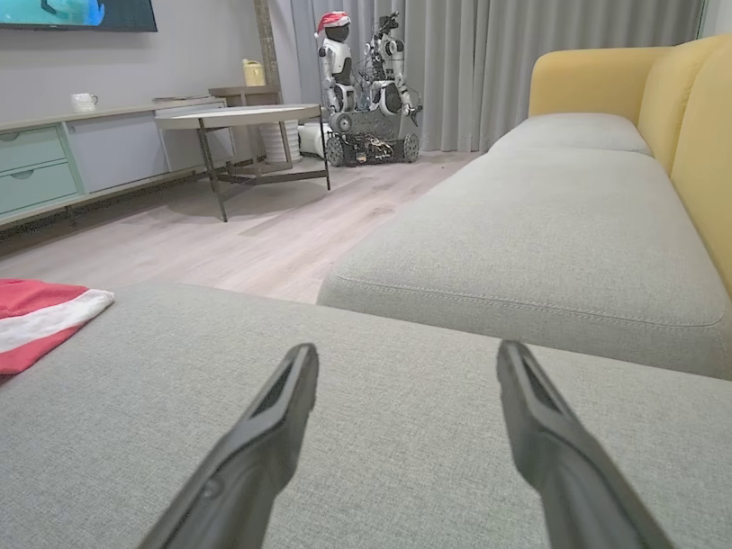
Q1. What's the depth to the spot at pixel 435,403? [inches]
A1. 11.7 inches

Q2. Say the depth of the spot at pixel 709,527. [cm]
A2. 19.0 centimeters

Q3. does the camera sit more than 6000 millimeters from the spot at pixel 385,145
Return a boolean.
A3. false

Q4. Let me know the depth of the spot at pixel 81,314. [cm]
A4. 48.4 centimeters

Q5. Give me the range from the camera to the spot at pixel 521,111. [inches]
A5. 134.3 inches

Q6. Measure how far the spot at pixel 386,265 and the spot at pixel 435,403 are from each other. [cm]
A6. 35.7 centimeters

